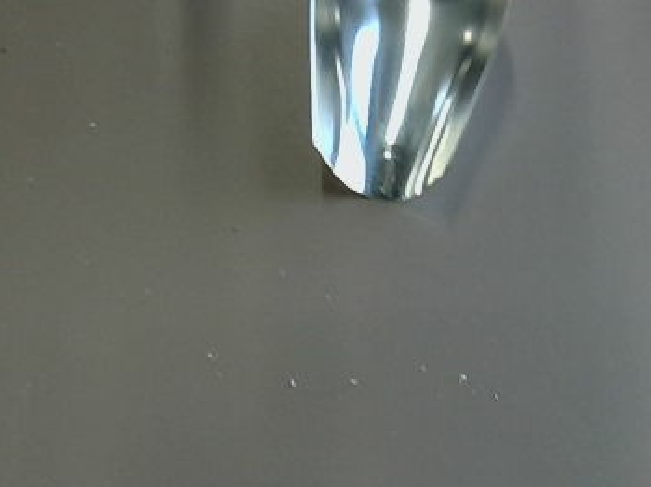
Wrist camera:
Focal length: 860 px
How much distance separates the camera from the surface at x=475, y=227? 42.2 cm
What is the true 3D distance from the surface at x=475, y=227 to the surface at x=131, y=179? 17.8 cm
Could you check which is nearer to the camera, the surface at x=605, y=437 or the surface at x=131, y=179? The surface at x=605, y=437
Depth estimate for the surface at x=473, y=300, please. 41.0 cm
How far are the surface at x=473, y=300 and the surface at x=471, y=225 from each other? 3.8 cm
